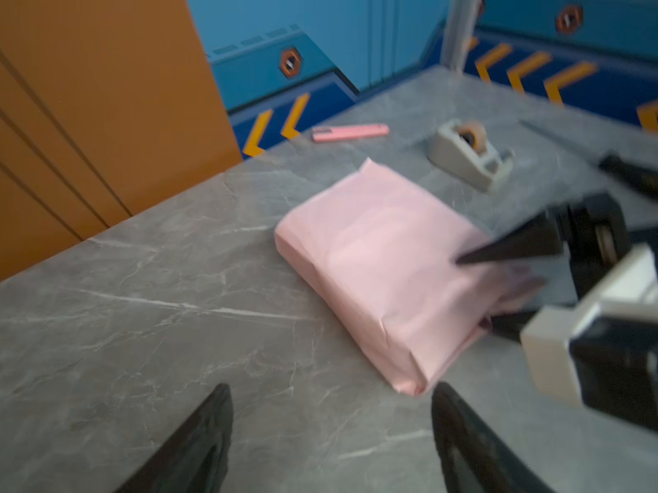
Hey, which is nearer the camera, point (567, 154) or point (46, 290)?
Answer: Point (46, 290).
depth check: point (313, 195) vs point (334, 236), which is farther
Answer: Point (313, 195).
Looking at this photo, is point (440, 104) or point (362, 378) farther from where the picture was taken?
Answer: Point (440, 104).
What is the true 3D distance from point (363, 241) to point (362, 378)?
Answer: 12.2 centimetres.
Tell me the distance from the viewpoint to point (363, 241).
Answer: 25.8 centimetres.
